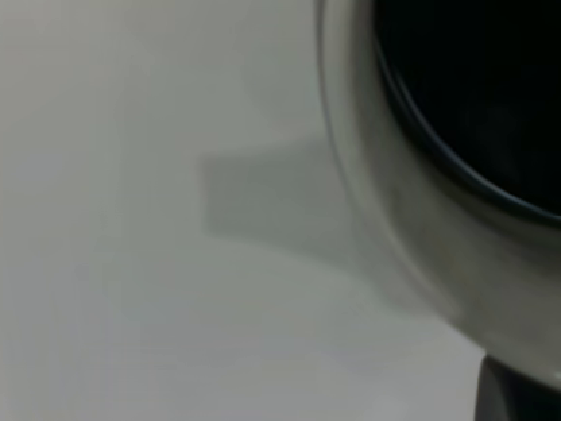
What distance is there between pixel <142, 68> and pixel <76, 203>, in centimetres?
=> about 4.5 centimetres
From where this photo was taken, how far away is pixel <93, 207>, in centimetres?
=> about 22.1 centimetres
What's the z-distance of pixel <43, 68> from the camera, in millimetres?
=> about 205 millimetres
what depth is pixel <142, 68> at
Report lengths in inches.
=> about 7.8 inches
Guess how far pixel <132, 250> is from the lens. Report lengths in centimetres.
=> about 22.5 centimetres
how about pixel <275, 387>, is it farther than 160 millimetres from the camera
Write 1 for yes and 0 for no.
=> 1
